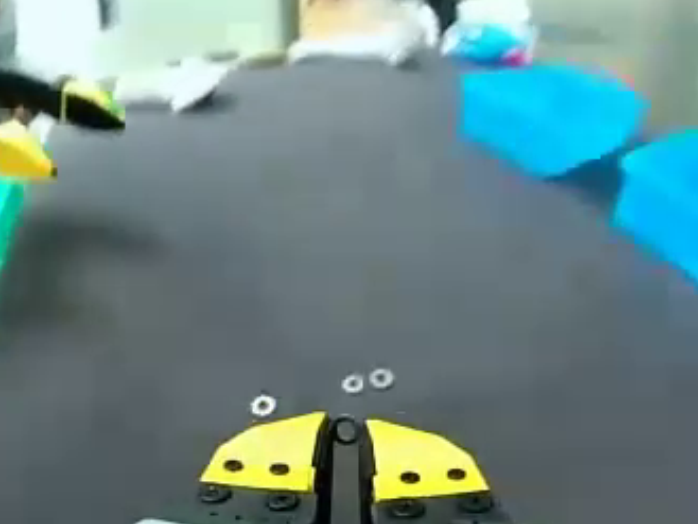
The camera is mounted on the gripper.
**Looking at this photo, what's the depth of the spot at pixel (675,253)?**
24.5 centimetres

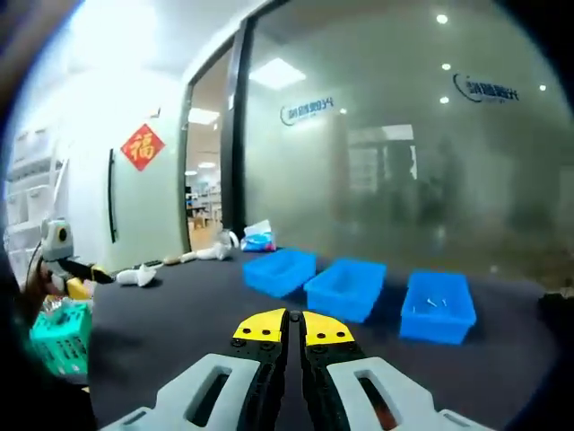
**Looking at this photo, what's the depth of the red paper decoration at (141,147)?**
115.3 centimetres

